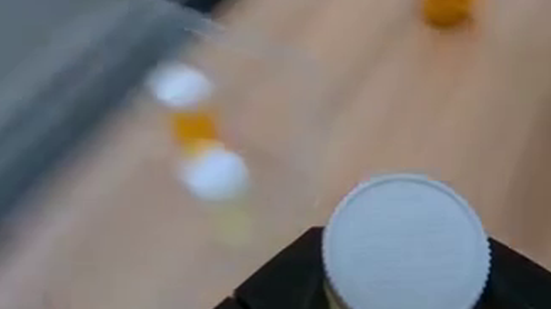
[INFO] estimated depth of the white-capped medicine bottle seen at [406, 257]: 82 millimeters
[INFO] distance point [438, 247] to the white-capped medicine bottle seen at [406, 257]: 5 millimeters
[INFO] point [394, 71] vs point [438, 247] nearer camera: point [438, 247]
[INFO] camera range to point [54, 140]: 337 millimeters
[INFO] further back: point [489, 301] or point [229, 78]: point [229, 78]
[INFO] nearest pick (point [335, 139], point [492, 216]): point [492, 216]
